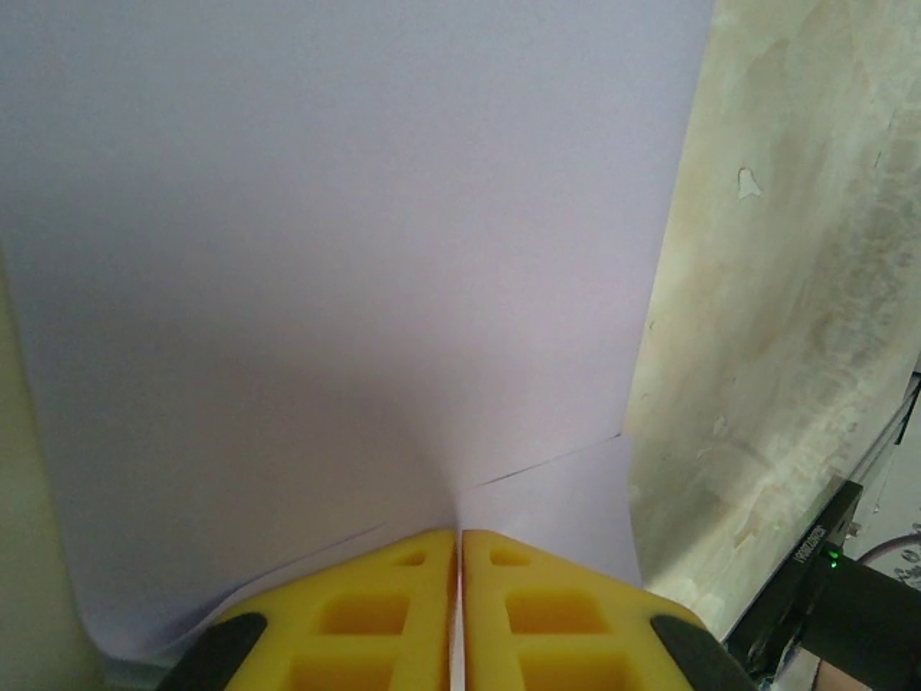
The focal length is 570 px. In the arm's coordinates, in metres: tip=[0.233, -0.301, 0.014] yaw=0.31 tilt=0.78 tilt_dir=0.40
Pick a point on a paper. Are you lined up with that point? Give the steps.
Paper: at (331, 248)
Spot straight below the gripper: (450, 553)
Gap right in the picture ≈ -0.019 m
Gap up in the picture ≈ 0.053 m
Picture right, in the arm's axes = (cos(yaw), sin(yaw)) = (cos(0.31), sin(0.31)) = (0.952, 0.305)
Picture up, in the arm's axes = (-sin(yaw), cos(yaw)) = (-0.305, 0.952)
Move = gap right · picture right + gap up · picture up = -0.019 · (0.952, 0.305) + 0.053 · (-0.305, 0.952) = (-0.034, 0.045) m
Goal = tip + move = (0.233, -0.301) + (-0.034, 0.045) = (0.199, -0.256) m
Distance to move = √((-0.034)² + 0.045²) = 0.056 m
Lined up (within 0.02 m)? 0.056 ≥ 0.02, so no
